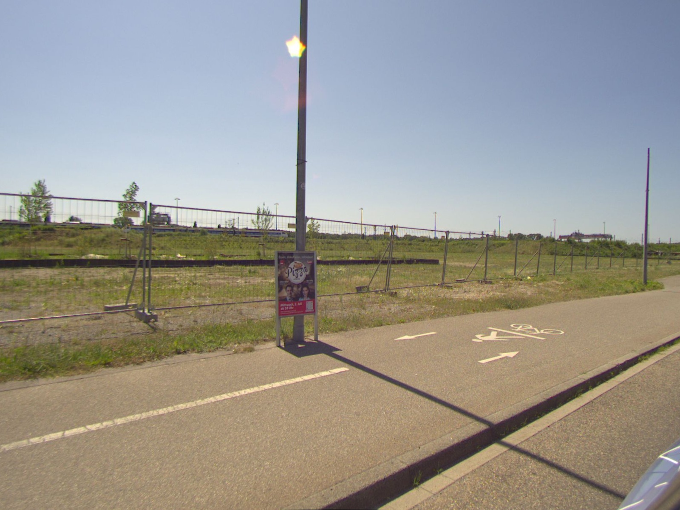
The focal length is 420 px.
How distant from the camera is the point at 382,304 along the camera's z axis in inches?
415

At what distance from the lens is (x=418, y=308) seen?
30.5 ft

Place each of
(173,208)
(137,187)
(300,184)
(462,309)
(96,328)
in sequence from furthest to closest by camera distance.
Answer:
(137,187)
(462,309)
(173,208)
(96,328)
(300,184)

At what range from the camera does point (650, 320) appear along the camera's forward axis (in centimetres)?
894

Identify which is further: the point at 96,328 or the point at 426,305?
the point at 426,305

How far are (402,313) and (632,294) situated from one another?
1067 centimetres

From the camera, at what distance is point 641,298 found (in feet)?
44.3

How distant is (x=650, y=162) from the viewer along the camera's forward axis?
55.1ft

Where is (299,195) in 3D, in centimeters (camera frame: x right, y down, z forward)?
(-58, -82, 601)

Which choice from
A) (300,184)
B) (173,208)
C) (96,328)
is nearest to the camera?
(300,184)

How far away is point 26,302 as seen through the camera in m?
10.5

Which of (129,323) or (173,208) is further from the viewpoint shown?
(173,208)

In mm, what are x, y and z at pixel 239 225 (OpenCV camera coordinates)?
(-2063, -591, 8675)

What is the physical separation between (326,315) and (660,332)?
598 cm

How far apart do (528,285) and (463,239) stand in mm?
3990

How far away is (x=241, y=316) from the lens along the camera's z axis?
792 centimetres

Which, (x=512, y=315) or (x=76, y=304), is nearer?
(x=512, y=315)

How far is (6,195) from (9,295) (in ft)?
27.1

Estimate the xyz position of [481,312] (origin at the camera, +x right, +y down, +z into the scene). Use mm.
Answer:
(3115, 1220, 9328)

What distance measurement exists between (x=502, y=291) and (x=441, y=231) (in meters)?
3.07

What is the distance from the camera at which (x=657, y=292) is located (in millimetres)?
15491

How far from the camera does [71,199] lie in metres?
6.61

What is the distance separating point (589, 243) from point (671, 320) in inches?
948
